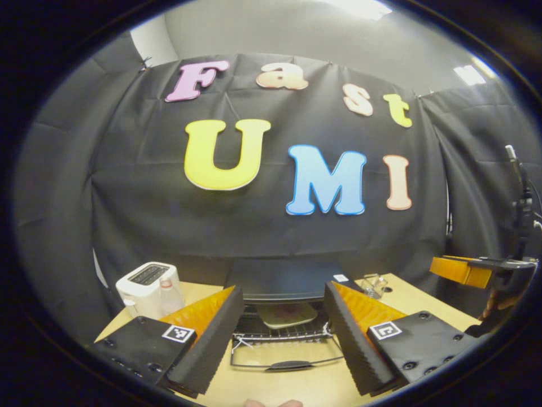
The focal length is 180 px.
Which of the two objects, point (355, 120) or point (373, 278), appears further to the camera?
point (355, 120)

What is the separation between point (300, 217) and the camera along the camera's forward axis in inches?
28.51

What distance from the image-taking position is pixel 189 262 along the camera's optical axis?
0.675 metres

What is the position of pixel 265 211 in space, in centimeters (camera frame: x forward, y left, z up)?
(70.9, 2.1, -3.4)

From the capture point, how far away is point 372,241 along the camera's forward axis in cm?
75.6

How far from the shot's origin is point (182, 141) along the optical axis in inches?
25.64

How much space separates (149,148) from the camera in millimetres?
629

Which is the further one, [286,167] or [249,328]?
[286,167]

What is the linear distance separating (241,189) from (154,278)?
485 mm

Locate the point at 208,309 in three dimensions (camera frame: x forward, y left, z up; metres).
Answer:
(0.093, 0.042, -0.077)

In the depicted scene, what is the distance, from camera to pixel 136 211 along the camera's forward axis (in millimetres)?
629

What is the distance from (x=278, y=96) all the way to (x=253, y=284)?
33.59 inches

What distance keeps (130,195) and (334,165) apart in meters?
0.916

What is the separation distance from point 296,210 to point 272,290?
0.407 metres

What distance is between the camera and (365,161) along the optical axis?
29.21 inches

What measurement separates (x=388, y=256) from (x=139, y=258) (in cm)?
124.0

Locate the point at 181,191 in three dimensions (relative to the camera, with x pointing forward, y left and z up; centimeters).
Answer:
(65.7, 35.8, 5.6)

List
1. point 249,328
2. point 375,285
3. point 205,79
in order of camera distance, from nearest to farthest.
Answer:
point 249,328
point 375,285
point 205,79

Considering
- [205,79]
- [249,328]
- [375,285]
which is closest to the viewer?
[249,328]

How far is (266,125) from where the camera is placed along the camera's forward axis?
0.693 meters

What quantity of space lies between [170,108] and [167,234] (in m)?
0.656

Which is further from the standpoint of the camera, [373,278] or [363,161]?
[363,161]

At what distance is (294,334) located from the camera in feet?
1.198
